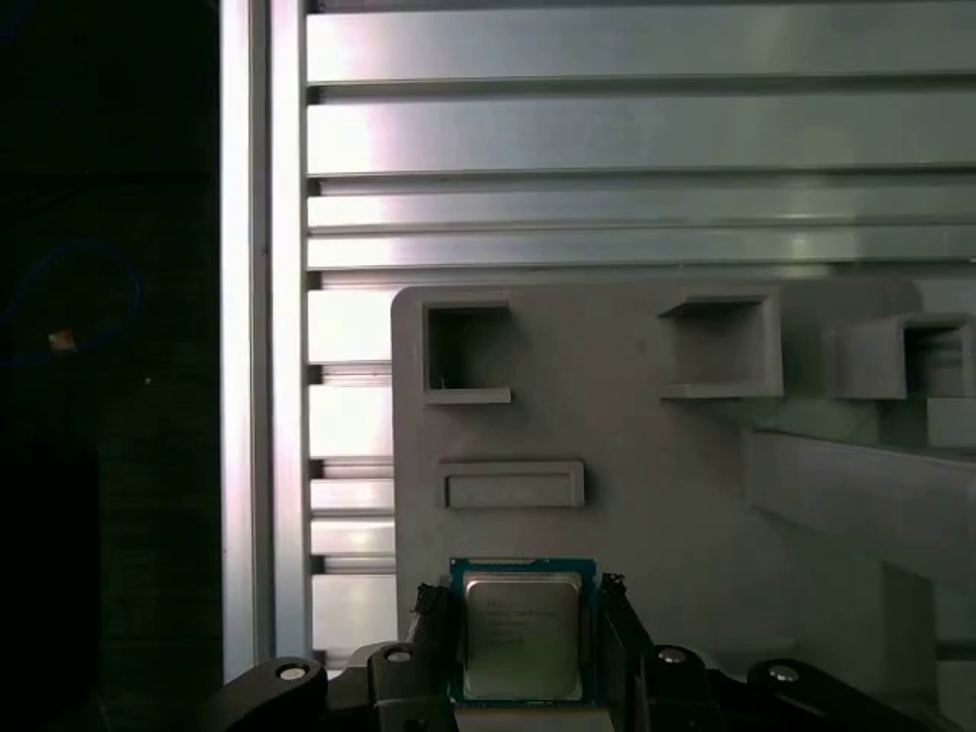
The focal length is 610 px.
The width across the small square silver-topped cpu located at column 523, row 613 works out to 0.03 m.
